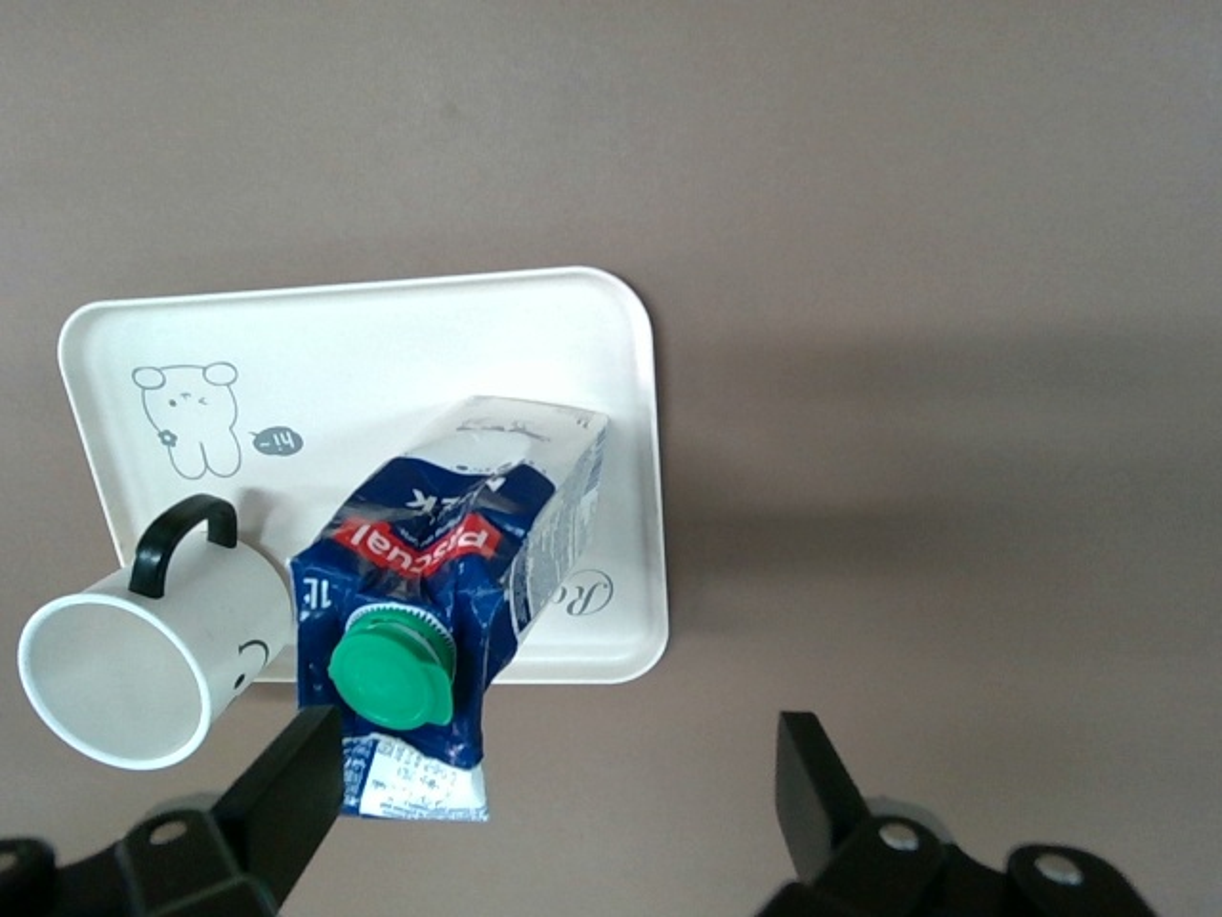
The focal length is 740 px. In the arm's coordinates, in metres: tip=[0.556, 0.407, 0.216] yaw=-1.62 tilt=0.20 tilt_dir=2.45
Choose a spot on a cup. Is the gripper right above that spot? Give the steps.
Cup: at (142, 660)
Spot straight below the gripper: (642, 463)
Offset right in the picture ≈ -0.261 m
Offset up in the picture ≈ -0.102 m
Picture right, in the arm's axes = (cos(yaw), sin(yaw)) = (cos(-1.62), sin(-1.62)) = (-0.049, -0.999)
Picture up, in the arm's axes = (-sin(yaw), cos(yaw)) = (0.999, -0.049)
Move = offset right * picture right + offset up * picture up = -0.261 * (-0.049, -0.999) + (-0.102) * (0.999, -0.049) = (-0.089, 0.266) m
New position = tip + move = (0.556, 0.407) + (-0.089, 0.266) = (0.467, 0.673) m
Length of the move = sqrt((-0.089)^2 + 0.266^2) = 0.280 m
Lined up (within 0.02 m)? 0.280 >= 0.02, so no
